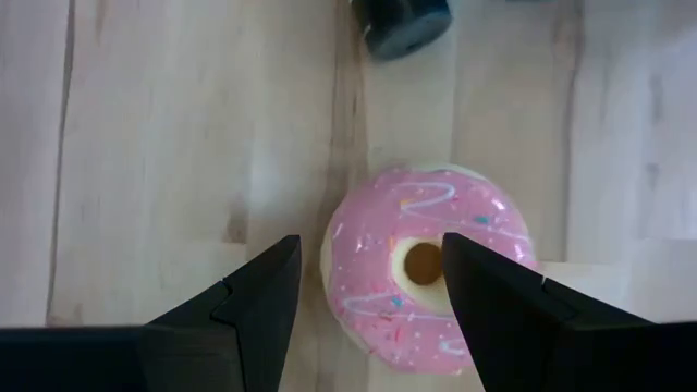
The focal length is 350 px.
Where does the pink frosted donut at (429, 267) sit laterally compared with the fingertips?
right by 2.2 centimetres
